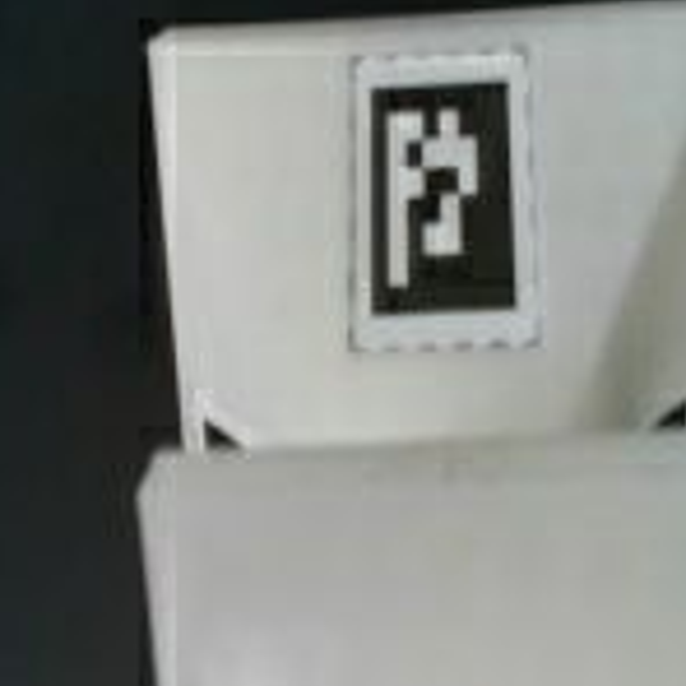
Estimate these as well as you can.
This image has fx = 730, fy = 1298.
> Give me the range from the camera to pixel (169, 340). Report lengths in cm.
13.1 centimetres.
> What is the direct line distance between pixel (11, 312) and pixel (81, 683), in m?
0.043 metres.
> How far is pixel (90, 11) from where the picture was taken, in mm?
122 millimetres.
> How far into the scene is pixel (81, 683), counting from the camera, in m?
0.147 metres.
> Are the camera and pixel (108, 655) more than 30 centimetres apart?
No.
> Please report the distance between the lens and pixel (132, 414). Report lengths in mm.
135 millimetres.
